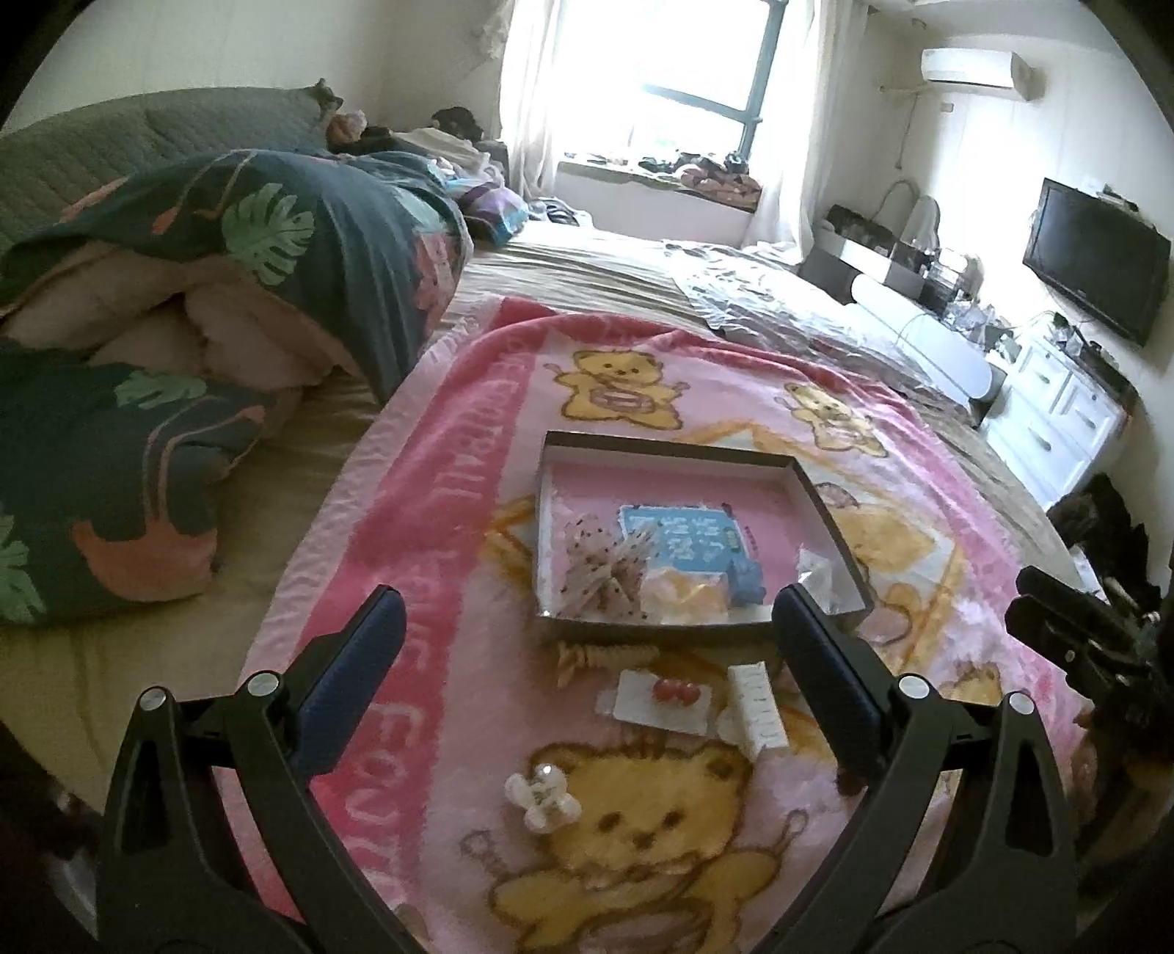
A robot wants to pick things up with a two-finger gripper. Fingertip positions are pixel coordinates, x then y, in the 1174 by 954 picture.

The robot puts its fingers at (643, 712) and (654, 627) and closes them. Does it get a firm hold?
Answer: Yes

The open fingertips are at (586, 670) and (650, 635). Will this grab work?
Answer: No

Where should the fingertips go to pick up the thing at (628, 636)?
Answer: [[613, 687], [625, 620]]

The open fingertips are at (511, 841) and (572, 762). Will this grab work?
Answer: Yes

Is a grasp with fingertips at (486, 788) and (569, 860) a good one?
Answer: No

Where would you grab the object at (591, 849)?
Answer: [[499, 828], [600, 794]]

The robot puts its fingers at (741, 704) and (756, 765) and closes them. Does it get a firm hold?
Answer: No

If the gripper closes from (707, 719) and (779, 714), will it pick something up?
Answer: Yes

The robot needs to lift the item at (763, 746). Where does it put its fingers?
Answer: [[704, 739], [784, 713]]

